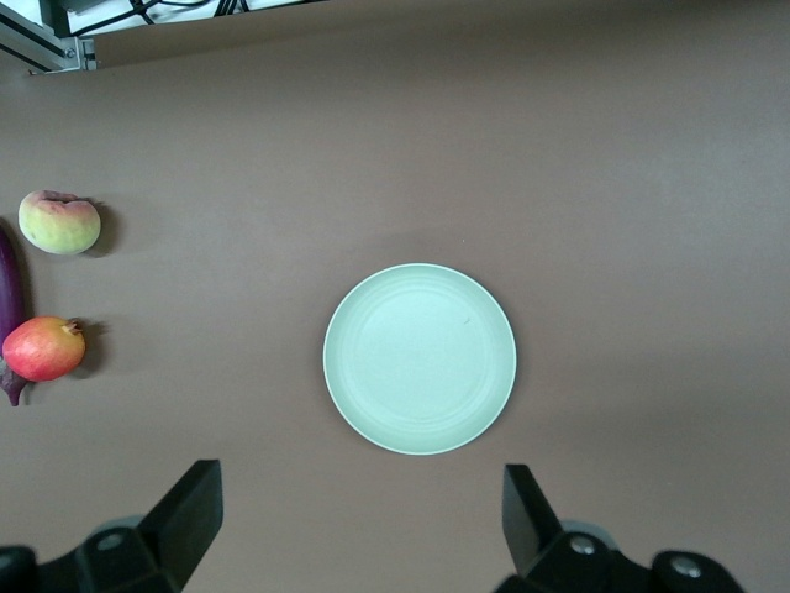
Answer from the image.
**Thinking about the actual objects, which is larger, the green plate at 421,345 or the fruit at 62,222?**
the green plate

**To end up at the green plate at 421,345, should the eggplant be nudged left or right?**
right

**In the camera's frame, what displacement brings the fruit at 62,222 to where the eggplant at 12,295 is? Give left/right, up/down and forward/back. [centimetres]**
9.9 centimetres to the left, then 8.4 centimetres down, then 5.1 centimetres forward

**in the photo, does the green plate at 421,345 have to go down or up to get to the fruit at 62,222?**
up

